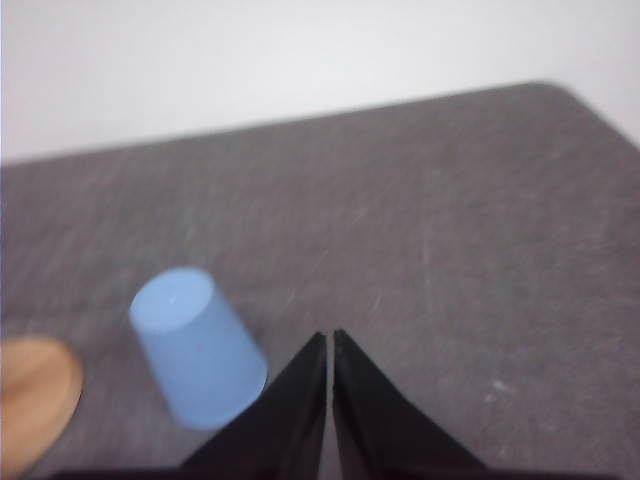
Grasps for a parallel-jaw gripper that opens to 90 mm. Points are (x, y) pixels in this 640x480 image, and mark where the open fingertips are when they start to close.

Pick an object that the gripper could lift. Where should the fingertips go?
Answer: [[131, 363], [244, 303]]

